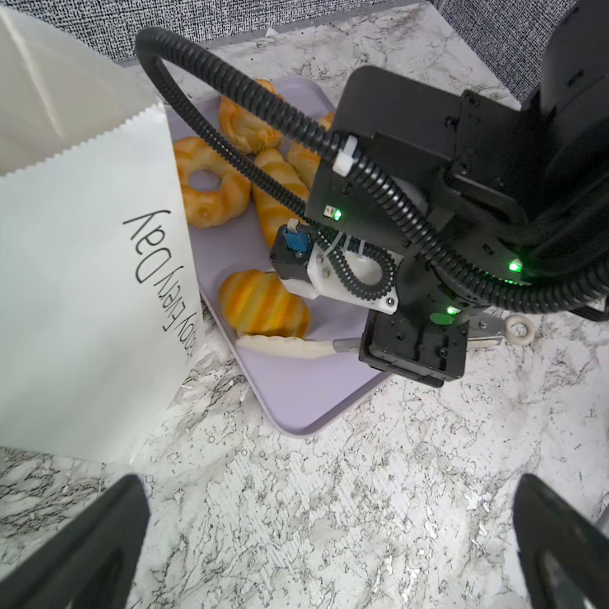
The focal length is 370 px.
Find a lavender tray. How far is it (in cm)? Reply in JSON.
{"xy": [296, 402], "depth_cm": 35.6}
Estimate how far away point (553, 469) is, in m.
0.395
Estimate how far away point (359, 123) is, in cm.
14.6
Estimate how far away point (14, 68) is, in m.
0.147
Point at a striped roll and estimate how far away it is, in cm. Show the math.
Position in the image: (262, 304)
Endpoints: (219, 303), (305, 304)
Apparent size = √((305 - 219)² + (304 - 303)²) = 86 px
Physical size ≈ 8.2 cm
Distance from the camera = focal length × physical size / apparent size = 370 × 8.2 / 86 = 35.3 cm
